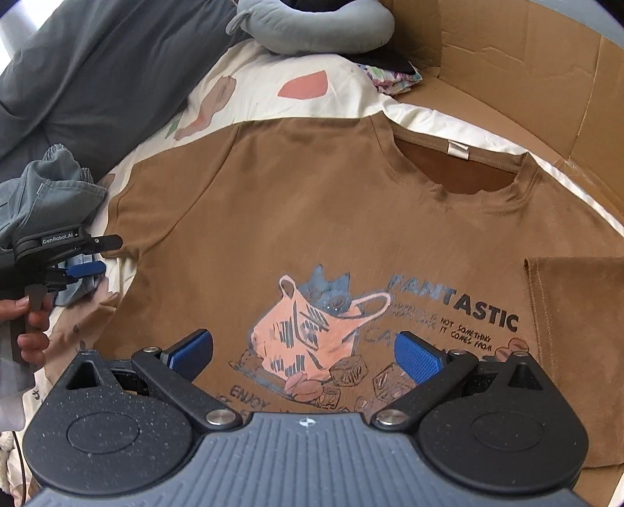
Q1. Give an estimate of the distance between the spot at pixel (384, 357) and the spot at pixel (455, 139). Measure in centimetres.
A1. 27.7

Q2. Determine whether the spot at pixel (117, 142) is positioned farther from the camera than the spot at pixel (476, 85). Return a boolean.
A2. True

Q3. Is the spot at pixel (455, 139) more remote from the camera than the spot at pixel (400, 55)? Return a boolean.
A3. False

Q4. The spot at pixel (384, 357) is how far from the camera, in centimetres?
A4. 20.3

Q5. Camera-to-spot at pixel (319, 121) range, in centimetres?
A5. 33.8

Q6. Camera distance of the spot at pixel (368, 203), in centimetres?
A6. 27.6

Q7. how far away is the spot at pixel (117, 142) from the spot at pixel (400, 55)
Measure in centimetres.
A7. 56.9

